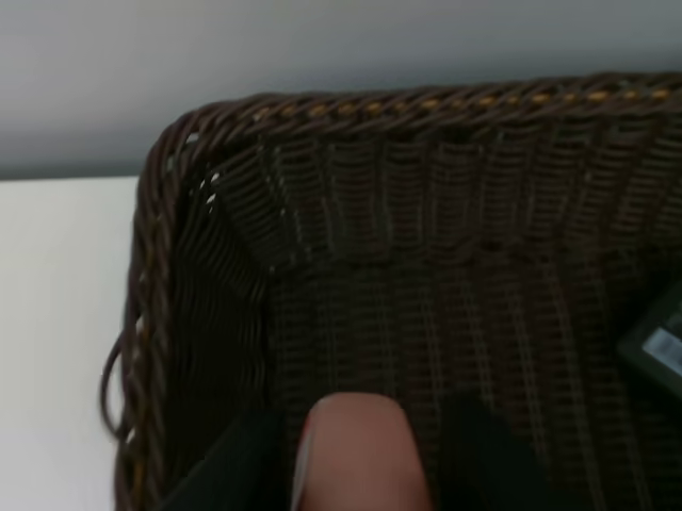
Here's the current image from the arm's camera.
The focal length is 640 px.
The spot at pixel x=330, y=35: more than 0.2m from the lens or not? Return JSON.

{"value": true}

What distance is the spot at pixel x=431, y=319 from the camera at in metres? Return JSON.

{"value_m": 0.314}

How far would I have to move to get from the spot at pixel x=431, y=319 to the spot at pixel x=330, y=35 in a straight line in metres? Return JSON.

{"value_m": 0.147}

Camera-to-spot at pixel x=299, y=351 range in metres? Return JSON.

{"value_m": 0.307}

Find the depth of the spot at pixel x=470, y=289. (in metres) Return JSON.

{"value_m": 0.320}

I want to know how far the spot at pixel x=612, y=350 is from the camera. (in metres) Return JSON.

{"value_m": 0.310}

Say how far the spot at pixel x=470, y=289 is from the spot at pixel x=328, y=220. (in metres) Return JSON.

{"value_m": 0.080}

